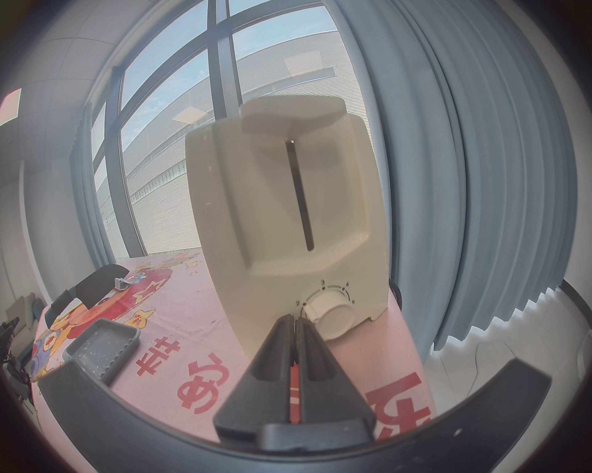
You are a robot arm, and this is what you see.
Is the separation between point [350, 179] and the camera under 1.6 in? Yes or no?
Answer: No.
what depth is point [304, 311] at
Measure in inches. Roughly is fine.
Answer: 4 in.
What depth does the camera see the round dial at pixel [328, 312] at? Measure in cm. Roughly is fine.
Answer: 8 cm.
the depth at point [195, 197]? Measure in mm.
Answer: 67 mm.
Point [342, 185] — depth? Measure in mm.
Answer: 92 mm.
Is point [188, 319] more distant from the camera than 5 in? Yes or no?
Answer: Yes.
